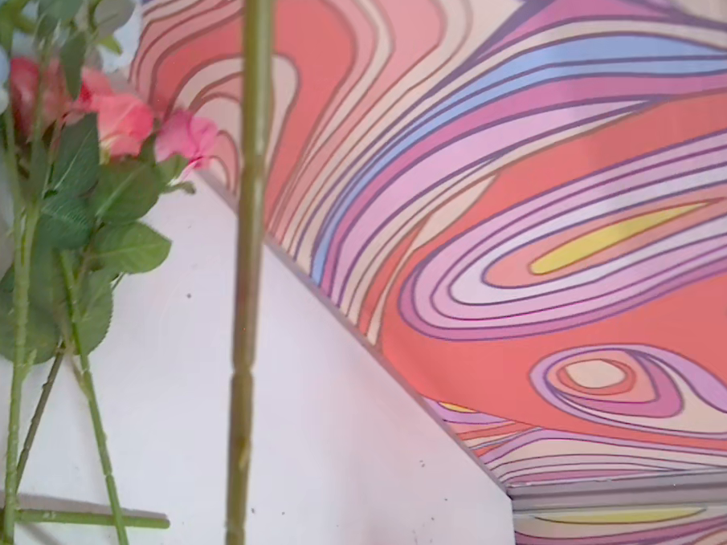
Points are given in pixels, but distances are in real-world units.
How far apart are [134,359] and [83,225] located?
0.09 meters

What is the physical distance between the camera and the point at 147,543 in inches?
11.73

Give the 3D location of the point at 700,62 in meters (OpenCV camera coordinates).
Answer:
(0.217, -0.131, 0.448)

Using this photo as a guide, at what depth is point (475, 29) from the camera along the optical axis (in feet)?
1.38

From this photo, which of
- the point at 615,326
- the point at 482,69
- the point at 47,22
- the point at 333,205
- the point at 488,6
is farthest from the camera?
the point at 615,326

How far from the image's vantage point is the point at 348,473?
51.4cm

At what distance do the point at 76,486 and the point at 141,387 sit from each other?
75mm

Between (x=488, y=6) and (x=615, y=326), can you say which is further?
(x=615, y=326)

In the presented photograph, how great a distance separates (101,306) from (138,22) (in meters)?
0.20

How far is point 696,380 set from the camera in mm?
704

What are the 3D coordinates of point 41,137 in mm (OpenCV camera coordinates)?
(-173, -69, 262)

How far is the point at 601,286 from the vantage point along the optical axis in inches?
23.84

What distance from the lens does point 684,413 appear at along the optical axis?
2.471 feet

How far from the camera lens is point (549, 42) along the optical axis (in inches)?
17.03

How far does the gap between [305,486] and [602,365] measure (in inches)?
15.67

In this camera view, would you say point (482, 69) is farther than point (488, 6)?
Yes

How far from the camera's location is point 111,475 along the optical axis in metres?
0.28

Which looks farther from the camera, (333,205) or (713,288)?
(713,288)

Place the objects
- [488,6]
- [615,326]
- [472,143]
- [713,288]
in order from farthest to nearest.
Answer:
[615,326] > [713,288] > [472,143] > [488,6]

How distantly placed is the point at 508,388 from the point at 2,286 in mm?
617

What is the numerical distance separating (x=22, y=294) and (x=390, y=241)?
1.236 feet

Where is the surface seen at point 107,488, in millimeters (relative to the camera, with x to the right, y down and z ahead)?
(-149, 119, 283)
